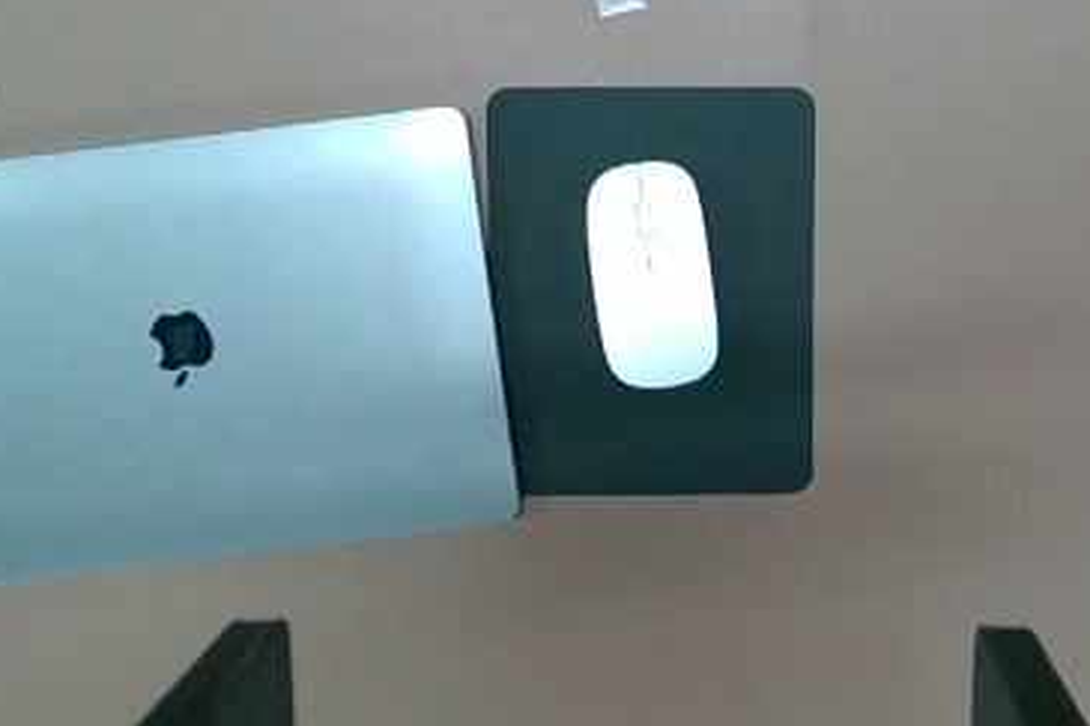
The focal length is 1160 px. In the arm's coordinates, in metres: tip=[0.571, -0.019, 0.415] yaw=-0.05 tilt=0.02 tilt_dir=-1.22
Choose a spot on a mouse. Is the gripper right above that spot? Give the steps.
Mouse: at (649, 249)
Going straight down, the gripper lands at: (680, 255)
Offset right in the image ≈ -0.014 m
Offset up in the image ≈ 0.003 m
Image right, in the arm's axes = (cos(yaw), sin(yaw)) = (cos(-0.05), sin(-0.05)) = (0.999, -0.050)
Image up, in the arm's axes = (-sin(yaw), cos(yaw)) = (0.050, 0.999)
Move = offset right · image right + offset up · image up = -0.014 · (0.999, -0.050) + 0.003 · (0.050, 0.999) = (-0.014, 0.004) m
Target = tip + move = (0.571, -0.019) + (-0.014, 0.004) = (0.557, -0.015) m
Length of the move = √((-0.014)² + 0.004²) = 0.015 m
Lined up (within 0.02 m)? 0.015 < 0.02, so yes
